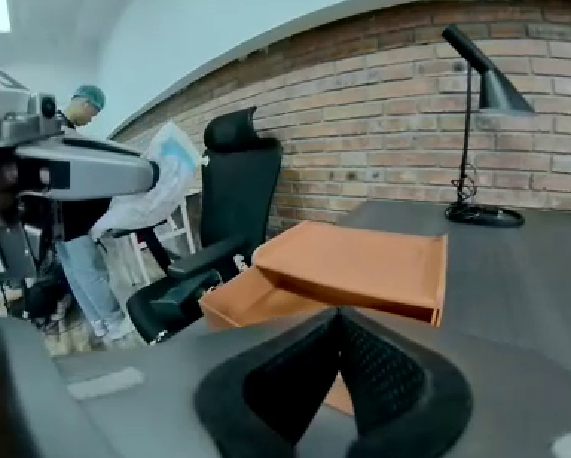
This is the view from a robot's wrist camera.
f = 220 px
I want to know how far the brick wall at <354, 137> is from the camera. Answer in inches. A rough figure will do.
30 in
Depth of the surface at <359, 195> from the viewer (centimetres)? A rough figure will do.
83 cm
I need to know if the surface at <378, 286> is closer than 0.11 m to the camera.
nope
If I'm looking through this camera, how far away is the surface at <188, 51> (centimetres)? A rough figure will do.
103 cm
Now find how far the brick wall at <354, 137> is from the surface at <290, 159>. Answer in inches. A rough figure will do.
13 in
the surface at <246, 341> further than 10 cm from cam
nope
